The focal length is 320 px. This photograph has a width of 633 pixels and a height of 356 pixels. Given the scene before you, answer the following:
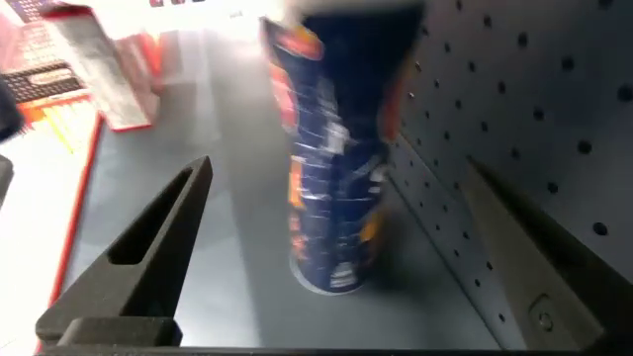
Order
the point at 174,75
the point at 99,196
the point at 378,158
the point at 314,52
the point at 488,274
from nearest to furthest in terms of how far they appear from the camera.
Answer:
1. the point at 314,52
2. the point at 378,158
3. the point at 488,274
4. the point at 99,196
5. the point at 174,75

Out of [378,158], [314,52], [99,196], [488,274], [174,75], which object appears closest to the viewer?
[314,52]

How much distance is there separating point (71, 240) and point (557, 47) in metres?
0.377

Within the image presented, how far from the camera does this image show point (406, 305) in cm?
24.6

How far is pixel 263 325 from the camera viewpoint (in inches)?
9.41

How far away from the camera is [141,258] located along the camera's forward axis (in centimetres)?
8.2

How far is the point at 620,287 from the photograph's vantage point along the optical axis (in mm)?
70

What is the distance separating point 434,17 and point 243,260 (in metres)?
0.231

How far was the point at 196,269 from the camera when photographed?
0.886ft

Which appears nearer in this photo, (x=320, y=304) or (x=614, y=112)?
(x=614, y=112)

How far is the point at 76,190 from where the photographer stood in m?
0.332

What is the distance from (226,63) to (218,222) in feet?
1.051

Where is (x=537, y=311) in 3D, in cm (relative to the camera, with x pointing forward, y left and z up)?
(8.0, -5.7, -3.3)

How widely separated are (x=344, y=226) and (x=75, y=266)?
0.244m

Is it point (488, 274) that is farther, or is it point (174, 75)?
point (174, 75)

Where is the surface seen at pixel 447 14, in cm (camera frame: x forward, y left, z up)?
(18.8, -8.0, 9.8)

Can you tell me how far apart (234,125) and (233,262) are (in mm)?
198

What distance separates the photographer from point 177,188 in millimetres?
102

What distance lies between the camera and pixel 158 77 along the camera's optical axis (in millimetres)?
472

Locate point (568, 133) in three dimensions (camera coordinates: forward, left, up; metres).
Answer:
(0.138, -0.111, 0.020)

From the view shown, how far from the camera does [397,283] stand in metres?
0.259

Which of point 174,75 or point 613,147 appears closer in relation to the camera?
point 613,147
